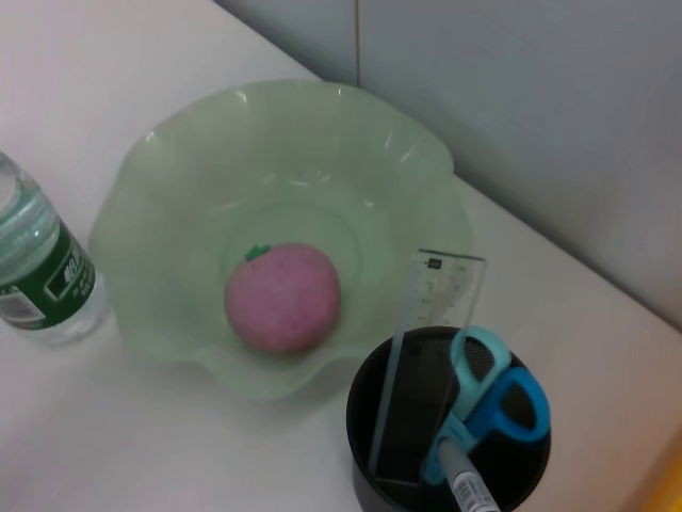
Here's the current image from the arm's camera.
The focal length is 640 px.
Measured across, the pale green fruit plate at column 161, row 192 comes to 21.6 centimeters.
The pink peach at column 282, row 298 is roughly 6.6 centimeters across.
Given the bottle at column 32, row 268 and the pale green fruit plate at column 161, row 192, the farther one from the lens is the pale green fruit plate.
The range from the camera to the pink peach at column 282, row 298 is 34.7 centimeters.
